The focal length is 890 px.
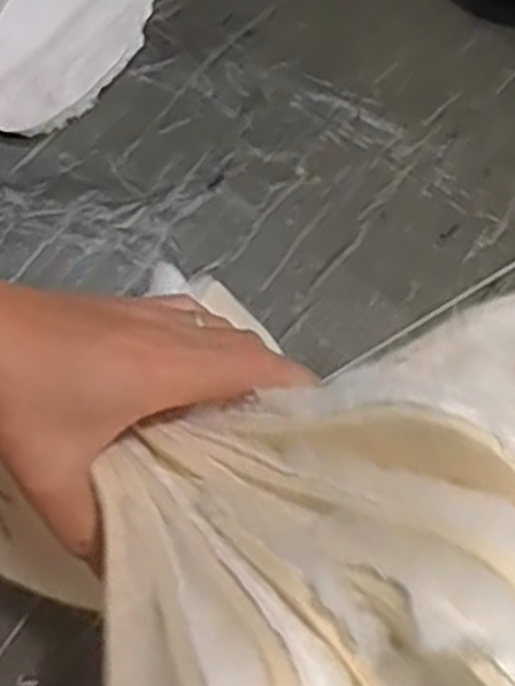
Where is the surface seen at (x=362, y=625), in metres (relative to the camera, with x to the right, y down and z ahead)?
(0.029, 0.079, 0.271)

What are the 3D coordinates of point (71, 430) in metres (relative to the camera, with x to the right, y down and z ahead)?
(-0.069, 0.031, 0.329)

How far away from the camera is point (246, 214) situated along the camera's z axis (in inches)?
22.82

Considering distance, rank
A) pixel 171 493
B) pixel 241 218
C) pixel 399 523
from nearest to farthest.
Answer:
pixel 399 523
pixel 171 493
pixel 241 218

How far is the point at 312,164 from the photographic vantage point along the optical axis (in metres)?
0.599

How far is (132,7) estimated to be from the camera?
627 mm

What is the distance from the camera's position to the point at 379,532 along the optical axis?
281 mm

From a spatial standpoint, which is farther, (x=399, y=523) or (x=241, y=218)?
(x=241, y=218)

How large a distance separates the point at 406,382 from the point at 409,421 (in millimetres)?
16

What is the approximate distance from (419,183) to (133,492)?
1.114 feet

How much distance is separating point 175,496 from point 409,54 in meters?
0.428

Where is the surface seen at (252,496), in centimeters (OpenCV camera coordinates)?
(-0.3, 5.3, 32.5)

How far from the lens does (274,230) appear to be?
57.6cm

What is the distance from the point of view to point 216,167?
23.32 inches

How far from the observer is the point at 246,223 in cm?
57.7

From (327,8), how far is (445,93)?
112 mm

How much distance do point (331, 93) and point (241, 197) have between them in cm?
10.8

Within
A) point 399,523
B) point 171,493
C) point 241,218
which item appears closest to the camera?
point 399,523

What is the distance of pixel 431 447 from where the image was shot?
11.67 inches

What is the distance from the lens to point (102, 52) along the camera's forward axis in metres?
0.604

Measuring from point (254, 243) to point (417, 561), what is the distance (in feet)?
1.094

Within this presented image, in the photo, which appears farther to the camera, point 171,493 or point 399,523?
point 171,493
